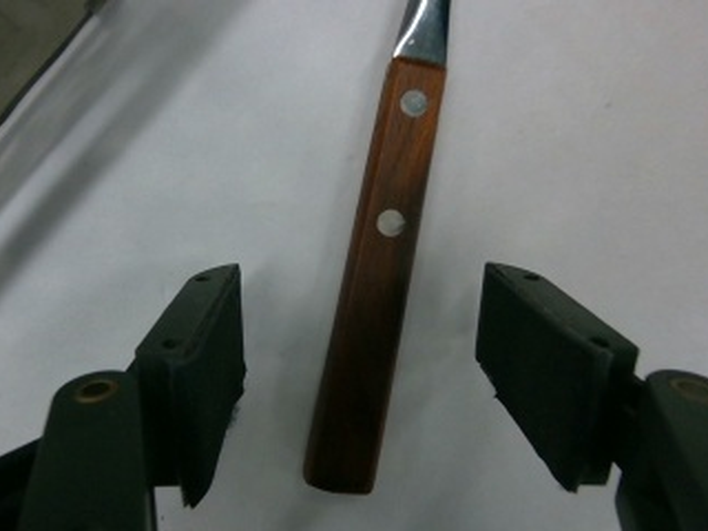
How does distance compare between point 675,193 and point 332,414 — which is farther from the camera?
point 675,193

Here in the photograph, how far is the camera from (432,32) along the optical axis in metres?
0.110

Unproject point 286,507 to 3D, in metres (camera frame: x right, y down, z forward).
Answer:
(-0.016, 0.058, 0.113)

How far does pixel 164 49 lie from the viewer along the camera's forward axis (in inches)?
4.31

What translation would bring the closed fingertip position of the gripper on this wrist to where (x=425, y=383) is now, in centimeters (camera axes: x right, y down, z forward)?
(1.4, 2.2, 0.3)

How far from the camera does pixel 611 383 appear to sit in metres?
0.066

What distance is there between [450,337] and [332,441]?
37 millimetres

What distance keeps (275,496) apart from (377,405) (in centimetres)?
3.6

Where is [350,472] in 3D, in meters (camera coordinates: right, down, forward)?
(-0.001, 0.044, 0.101)

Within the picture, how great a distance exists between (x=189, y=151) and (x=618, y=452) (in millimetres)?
101

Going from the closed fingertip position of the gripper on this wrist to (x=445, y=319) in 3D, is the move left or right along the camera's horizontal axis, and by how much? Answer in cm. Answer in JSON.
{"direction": "right", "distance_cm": 1.9}

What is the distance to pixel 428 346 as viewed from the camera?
0.379ft

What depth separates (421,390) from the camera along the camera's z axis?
11.5 centimetres

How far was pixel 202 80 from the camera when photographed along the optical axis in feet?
0.362

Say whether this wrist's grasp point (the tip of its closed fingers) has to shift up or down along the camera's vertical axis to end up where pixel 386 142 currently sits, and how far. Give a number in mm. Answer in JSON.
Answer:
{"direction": "up", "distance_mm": 33}

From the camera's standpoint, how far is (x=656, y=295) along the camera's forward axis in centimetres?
12.0

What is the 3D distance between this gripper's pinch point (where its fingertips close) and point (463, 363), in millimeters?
29

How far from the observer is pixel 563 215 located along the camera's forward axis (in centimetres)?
11.8

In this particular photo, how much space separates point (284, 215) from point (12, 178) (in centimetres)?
6.5

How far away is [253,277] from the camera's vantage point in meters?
0.112

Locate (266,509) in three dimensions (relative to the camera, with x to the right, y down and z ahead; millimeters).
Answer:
(-21, 58, 112)

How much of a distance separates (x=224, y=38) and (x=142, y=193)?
41 millimetres

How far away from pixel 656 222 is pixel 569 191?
22mm
